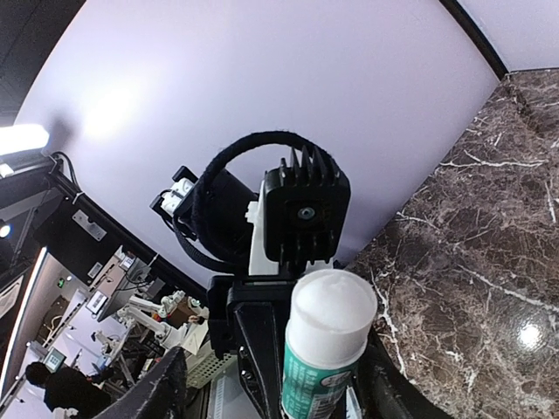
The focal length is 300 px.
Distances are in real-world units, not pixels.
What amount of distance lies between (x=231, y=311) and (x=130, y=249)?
62.7cm

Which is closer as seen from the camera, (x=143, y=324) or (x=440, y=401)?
(x=440, y=401)

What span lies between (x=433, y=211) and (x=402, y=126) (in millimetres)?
229

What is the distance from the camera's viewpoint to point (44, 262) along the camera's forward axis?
4.537m

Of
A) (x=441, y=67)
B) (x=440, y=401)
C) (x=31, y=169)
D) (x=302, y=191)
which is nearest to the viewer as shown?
(x=302, y=191)

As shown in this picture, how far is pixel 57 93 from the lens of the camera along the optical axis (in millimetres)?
573

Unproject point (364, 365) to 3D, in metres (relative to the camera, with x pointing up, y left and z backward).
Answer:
(-0.052, -0.031, -0.087)

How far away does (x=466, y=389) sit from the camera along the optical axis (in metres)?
0.268

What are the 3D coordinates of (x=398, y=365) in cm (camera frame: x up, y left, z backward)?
(-23.5, -19.3, -38.4)

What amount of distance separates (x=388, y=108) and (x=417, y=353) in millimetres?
527

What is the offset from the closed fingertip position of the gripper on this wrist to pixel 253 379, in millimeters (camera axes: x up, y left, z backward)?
(-28, 9, -32)

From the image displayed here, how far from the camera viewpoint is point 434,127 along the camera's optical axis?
0.658 m

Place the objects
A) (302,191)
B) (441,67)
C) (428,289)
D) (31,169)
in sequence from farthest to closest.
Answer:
(441,67) > (31,169) > (428,289) > (302,191)

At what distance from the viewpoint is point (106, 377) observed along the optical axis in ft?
8.675

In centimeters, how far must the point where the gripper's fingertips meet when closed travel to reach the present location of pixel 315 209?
6.4

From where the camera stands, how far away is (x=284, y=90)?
61.9 cm

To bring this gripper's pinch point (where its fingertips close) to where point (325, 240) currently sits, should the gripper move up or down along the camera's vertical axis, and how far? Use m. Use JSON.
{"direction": "up", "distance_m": 0.038}

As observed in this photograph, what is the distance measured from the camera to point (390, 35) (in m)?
0.593

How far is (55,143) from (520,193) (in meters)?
0.995

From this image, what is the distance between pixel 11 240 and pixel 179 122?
4369mm

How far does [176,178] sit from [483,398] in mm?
550

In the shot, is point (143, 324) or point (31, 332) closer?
point (143, 324)

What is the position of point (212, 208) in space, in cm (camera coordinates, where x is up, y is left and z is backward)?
(0.1, 4.2, -21.4)

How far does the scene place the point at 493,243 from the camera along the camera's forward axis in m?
0.377

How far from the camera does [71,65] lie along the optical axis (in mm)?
558

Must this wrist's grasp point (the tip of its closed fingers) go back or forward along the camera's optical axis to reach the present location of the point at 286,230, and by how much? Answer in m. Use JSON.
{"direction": "forward", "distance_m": 0.040}

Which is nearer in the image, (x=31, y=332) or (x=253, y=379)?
(x=253, y=379)
